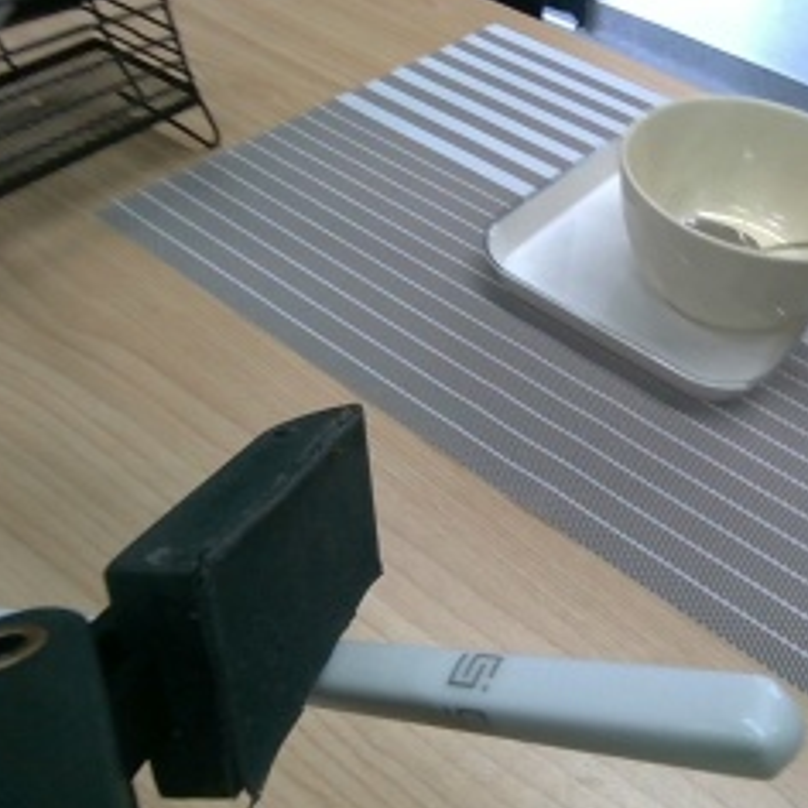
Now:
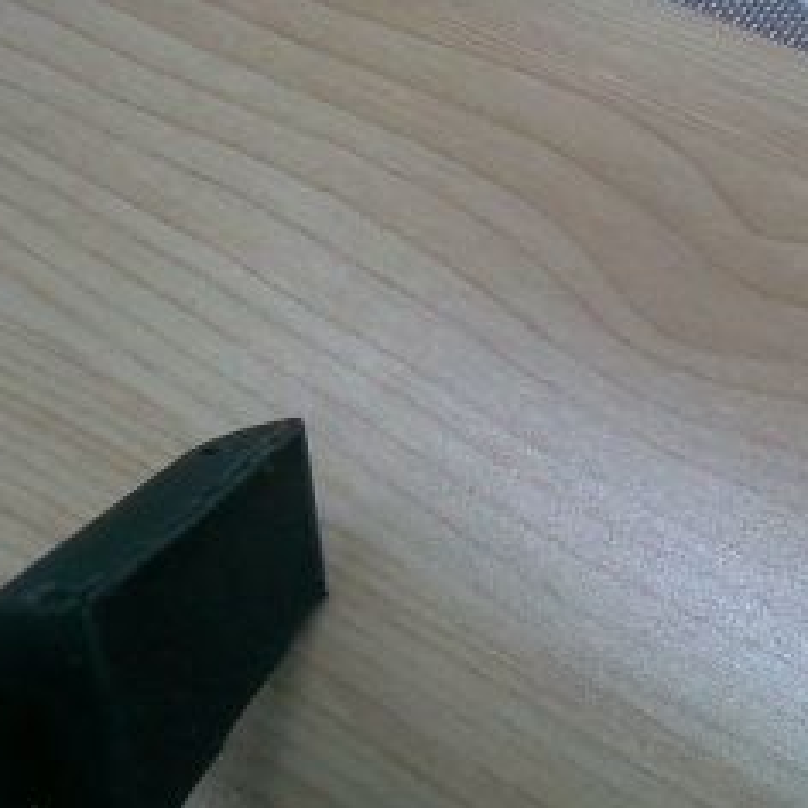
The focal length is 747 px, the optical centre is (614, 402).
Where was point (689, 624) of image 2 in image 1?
out of view
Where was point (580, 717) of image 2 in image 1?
out of view
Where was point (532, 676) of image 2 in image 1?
out of view
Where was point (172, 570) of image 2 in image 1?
on the gripper
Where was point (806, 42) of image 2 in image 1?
out of view
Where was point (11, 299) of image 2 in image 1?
out of view
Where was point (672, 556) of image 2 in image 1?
out of view
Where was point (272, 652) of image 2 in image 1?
on the gripper
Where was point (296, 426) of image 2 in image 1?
on the gripper
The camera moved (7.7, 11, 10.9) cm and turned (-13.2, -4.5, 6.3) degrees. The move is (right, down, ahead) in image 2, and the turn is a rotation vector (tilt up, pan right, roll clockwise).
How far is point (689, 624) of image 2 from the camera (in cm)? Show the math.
Match in image 1: out of view, so can't triangulate
Depth by eye ≈ 9.4 cm
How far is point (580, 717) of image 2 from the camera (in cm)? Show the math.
Match in image 1: out of view, so can't triangulate
Depth by eye ≈ 8.9 cm
